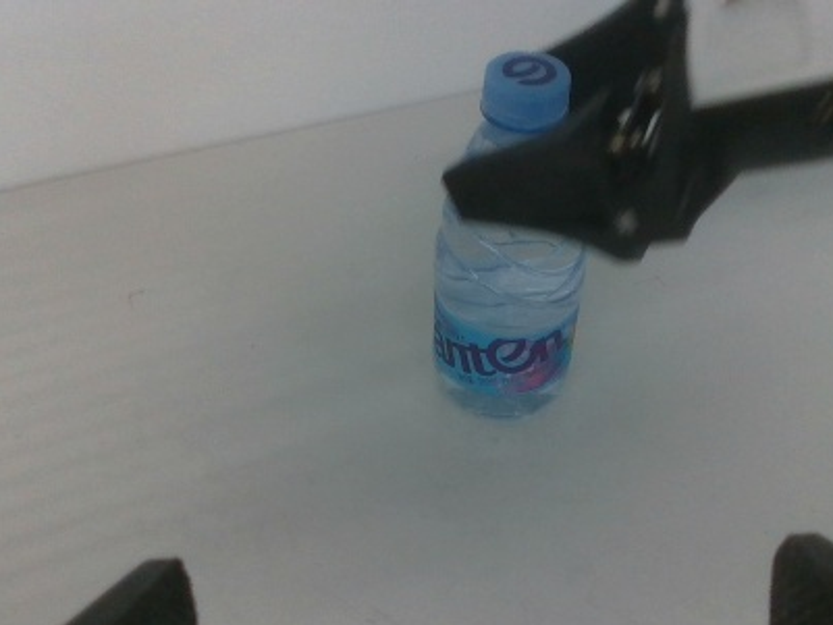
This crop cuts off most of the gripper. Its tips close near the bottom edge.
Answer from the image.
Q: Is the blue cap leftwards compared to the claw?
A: No.
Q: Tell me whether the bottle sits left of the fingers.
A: No.
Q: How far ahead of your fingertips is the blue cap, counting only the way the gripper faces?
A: 0.247 meters.
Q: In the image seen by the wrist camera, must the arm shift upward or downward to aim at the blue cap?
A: Up.
